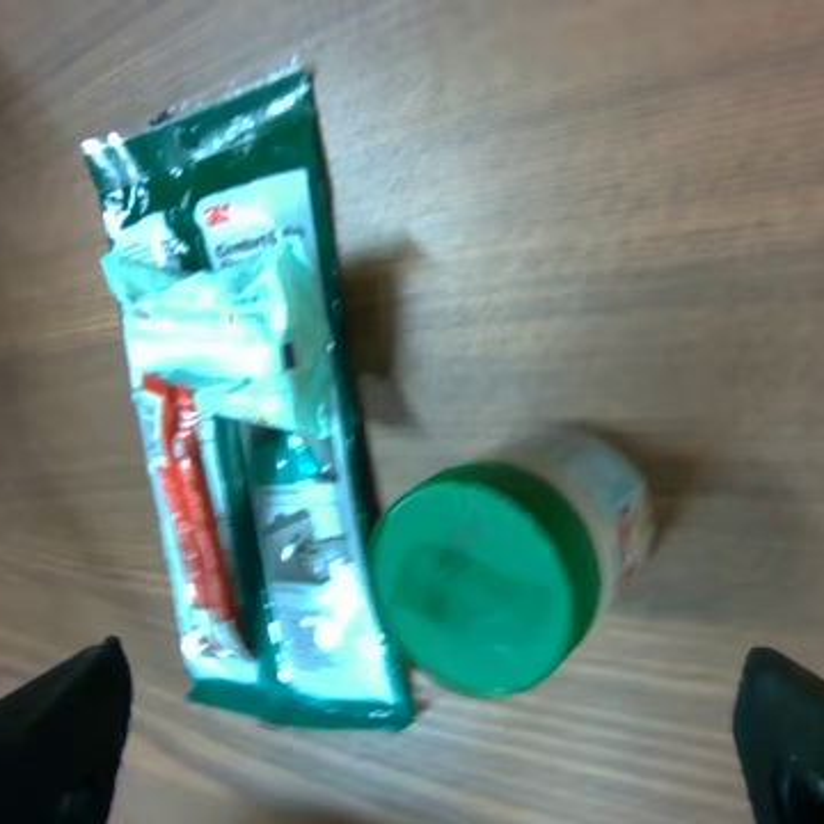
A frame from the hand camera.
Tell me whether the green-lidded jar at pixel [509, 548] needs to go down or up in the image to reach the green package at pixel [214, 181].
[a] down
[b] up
[b]

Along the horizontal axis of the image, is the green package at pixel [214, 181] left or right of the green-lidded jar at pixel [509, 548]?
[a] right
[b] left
[b]

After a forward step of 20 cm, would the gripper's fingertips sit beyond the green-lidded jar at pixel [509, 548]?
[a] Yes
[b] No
[a]

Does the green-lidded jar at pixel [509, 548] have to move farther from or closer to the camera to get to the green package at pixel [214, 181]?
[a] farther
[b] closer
[a]

